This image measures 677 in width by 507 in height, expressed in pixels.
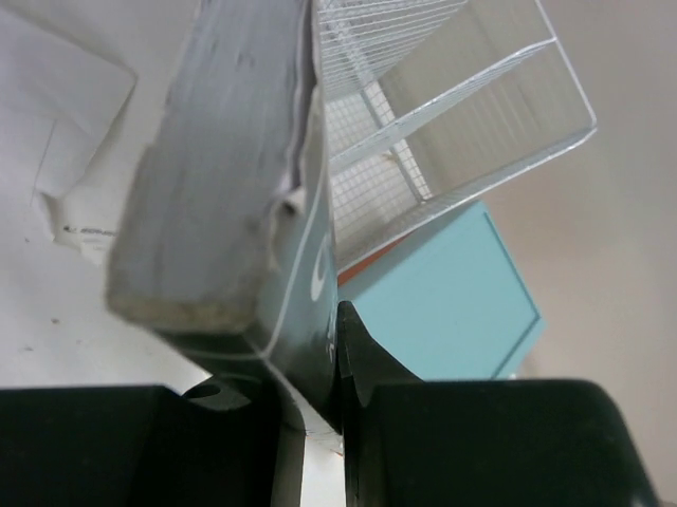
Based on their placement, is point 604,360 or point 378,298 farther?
point 604,360

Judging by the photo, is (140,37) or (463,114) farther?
(463,114)

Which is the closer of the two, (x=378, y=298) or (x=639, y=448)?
(x=378, y=298)

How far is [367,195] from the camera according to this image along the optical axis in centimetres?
55.7

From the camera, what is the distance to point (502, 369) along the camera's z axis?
40.6 cm

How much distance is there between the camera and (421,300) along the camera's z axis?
0.366 meters

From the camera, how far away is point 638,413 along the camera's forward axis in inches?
21.70

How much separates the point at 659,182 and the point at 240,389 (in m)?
0.506

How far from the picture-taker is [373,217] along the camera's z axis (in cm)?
55.5

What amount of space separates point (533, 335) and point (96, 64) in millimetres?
519

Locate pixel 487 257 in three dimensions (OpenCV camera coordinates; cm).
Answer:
(15.2, 0.1, 43.2)

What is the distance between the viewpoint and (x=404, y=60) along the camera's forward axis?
22.64 inches

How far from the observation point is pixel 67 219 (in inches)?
14.04

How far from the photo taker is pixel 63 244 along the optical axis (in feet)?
1.152

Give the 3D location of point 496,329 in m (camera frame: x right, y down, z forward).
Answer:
(0.156, 0.073, 0.417)

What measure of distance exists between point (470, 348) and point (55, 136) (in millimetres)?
421

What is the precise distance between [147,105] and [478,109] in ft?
1.251
